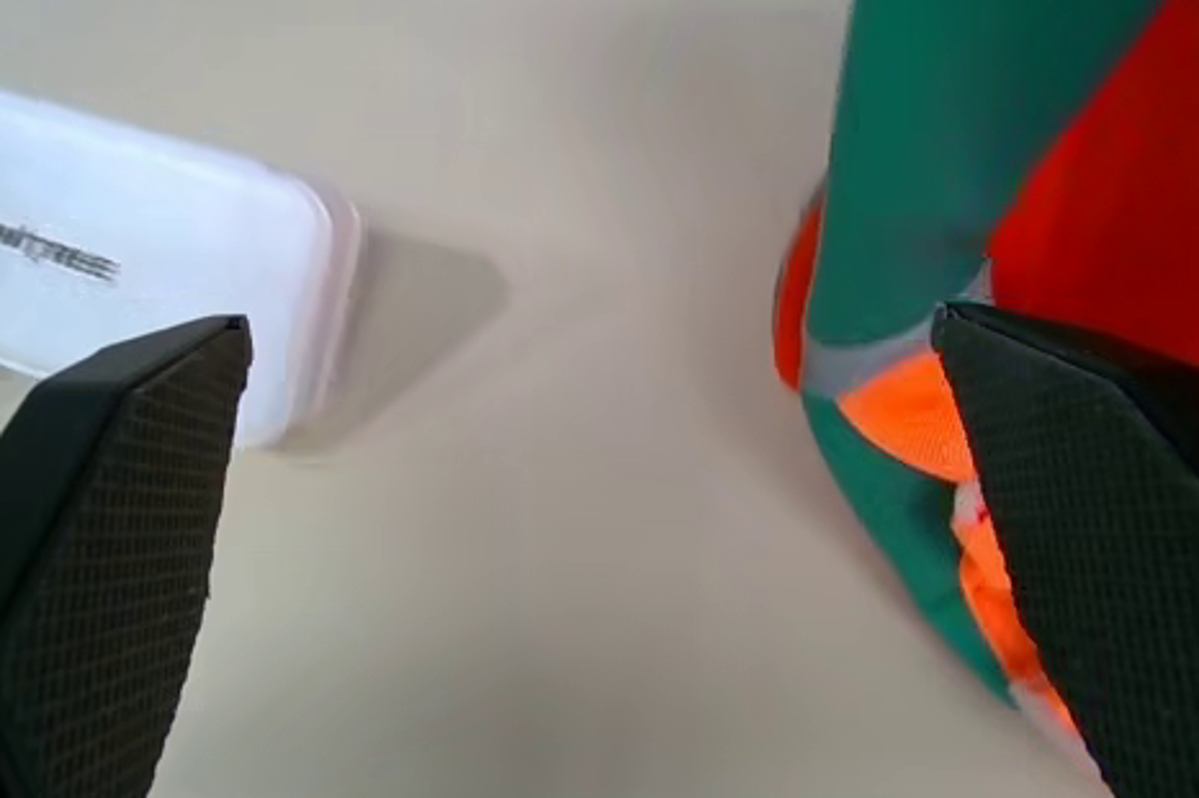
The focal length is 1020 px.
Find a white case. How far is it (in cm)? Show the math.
Location: (101, 232)
Edges: (30, 374), (113, 125)
Size in the image = √((113 - 30)² + (374 - 125)²) = 262 px
Actual size ≈ 8.1 cm
Depth = focal length · actual size / size in the image = 1020 · 8.1 / 262 = 31.5 cm
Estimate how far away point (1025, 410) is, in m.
0.09
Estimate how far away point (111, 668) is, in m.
0.07
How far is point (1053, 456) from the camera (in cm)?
8.3
